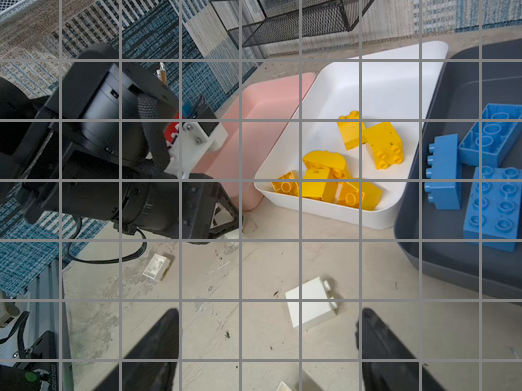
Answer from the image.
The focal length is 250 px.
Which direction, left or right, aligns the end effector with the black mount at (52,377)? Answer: left
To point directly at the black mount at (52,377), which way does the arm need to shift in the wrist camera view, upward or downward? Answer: down
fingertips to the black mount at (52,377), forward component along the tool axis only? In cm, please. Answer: 13.6
